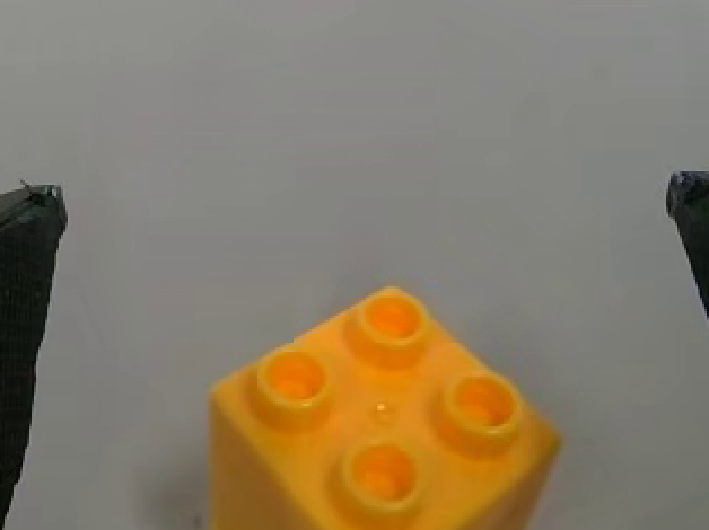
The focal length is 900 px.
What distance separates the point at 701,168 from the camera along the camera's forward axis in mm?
202

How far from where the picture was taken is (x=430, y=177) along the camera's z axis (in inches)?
7.44

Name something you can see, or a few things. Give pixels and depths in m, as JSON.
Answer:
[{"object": "small orange-yellow studded plastic cube", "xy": [378, 510], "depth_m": 0.096}]

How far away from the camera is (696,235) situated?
0.336 feet

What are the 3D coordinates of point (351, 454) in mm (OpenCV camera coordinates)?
(-1, 21, 100)

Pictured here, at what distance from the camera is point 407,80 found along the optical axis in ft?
0.705

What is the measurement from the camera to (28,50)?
0.208m

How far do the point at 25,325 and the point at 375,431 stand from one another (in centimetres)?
4.1

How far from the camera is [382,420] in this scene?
10.7 centimetres

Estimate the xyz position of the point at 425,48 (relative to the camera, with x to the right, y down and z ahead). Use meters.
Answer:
(0.018, -0.056, 0.226)

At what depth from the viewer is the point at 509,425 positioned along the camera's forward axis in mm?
104

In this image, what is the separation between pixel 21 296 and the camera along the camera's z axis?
0.089m

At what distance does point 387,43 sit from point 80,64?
7.8 centimetres
